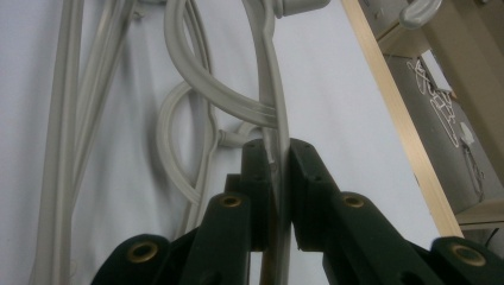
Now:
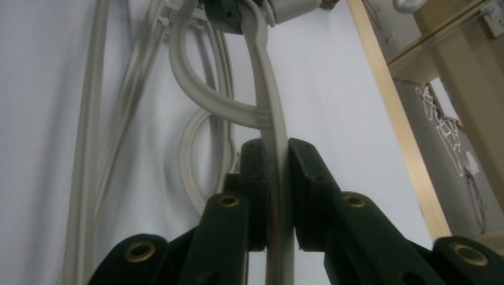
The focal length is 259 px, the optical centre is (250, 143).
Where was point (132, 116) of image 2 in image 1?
[104, 99]
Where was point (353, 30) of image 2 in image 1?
[337, 0]
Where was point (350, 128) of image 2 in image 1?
[338, 100]
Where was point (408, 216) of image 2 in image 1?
[403, 185]
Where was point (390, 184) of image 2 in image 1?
[383, 154]
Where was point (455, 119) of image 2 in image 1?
[449, 91]
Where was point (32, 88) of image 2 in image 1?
out of view
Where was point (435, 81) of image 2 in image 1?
[426, 53]
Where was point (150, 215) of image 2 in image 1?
[131, 200]
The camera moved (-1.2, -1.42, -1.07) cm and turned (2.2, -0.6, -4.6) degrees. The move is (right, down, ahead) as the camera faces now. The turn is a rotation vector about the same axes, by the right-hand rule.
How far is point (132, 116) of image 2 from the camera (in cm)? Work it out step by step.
Match in image 1: (104, 99)
Lens distortion: small
Without the rotation = (104, 99) rotated by (-2.2, 0.6, 4.6) degrees = (112, 98)
Shift in x = 112 - 132 = -20 px
Pixels from centre = 112 - 250 = -138 px
Depth = (focal length * move right - pixels from centre * move ahead) / shift = (259 * (-1.2) - (-138) * (-1.07)) / (-20) = (-310.8 - 147.66) / (-20) = -458.46 / (-20) = 22.9 cm
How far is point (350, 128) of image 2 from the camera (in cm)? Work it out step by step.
Match in image 1: (338, 100)
Lens distortion: small
Without the rotation = (338, 100) rotated by (-2.2, 0.6, 4.6) degrees = (343, 117)
Shift in y = 117 - 128 = -11 px
Pixels from centre = 117 - 143 = -26 px
Depth = (focal length * move down - pixels from centre * move ahead) / shift = (259 * (-1.42) - (-26) * (-1.07)) / (-11) = (-367.78 - 27.82) / (-11) = -395.6 / (-11) = 36.0 cm
